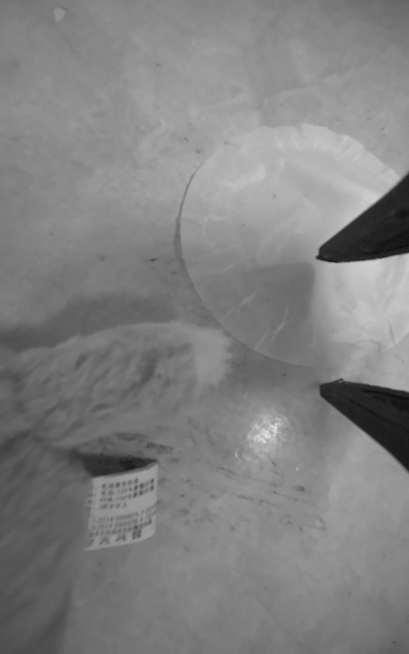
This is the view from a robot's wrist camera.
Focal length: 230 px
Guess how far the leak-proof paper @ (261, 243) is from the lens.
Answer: 104 mm
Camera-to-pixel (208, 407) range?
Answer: 93 mm
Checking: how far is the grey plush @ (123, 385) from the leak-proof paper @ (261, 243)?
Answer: 83 mm
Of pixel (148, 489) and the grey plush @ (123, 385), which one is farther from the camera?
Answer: pixel (148, 489)
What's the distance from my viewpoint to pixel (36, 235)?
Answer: 91 mm
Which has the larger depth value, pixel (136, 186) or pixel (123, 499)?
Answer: pixel (136, 186)
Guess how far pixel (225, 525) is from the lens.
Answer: 89 mm
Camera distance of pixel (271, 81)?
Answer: 115 mm
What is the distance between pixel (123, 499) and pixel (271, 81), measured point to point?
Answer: 194 mm
